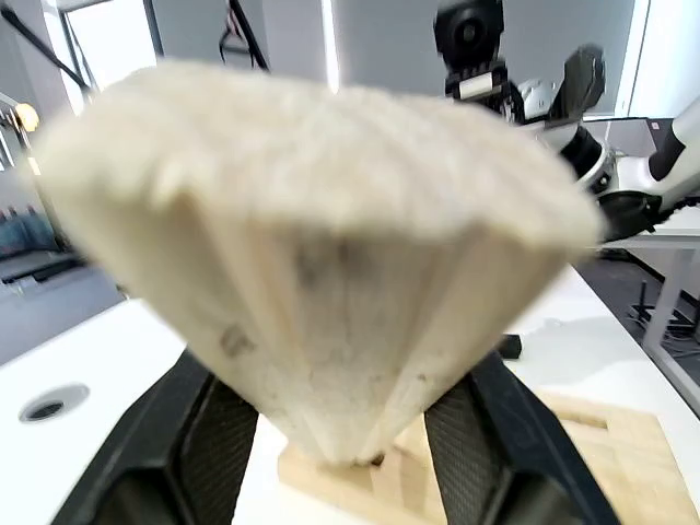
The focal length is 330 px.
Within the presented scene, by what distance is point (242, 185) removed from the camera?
0.038m

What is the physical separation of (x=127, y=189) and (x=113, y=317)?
56.0 centimetres

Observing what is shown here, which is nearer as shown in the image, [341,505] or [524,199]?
[524,199]

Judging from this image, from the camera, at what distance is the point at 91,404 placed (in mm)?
324

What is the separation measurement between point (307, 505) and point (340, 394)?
0.203m

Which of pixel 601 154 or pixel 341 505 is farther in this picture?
pixel 601 154

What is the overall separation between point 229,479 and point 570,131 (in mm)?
369

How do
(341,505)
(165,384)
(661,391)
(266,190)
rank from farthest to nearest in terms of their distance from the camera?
(661,391) → (341,505) → (165,384) → (266,190)

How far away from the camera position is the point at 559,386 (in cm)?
30.9

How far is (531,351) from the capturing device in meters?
0.359

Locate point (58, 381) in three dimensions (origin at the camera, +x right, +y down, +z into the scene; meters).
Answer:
(-0.316, 0.102, 0.359)

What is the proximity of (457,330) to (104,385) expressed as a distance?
416 millimetres

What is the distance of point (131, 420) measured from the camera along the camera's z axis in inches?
2.27

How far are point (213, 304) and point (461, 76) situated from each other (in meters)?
0.257

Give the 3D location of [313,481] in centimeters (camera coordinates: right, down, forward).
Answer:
(-2.4, 13.1, 22.3)

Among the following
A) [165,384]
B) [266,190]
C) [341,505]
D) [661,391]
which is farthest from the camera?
[661,391]

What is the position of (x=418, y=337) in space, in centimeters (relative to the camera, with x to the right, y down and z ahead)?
(1.1, 0.8, 5.4)

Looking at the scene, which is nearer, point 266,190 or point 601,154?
point 266,190

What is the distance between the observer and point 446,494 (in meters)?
0.073

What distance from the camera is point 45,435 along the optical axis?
0.947 ft

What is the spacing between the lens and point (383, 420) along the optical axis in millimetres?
74

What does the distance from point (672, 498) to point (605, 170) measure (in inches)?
11.01

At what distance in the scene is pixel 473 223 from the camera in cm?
4.0
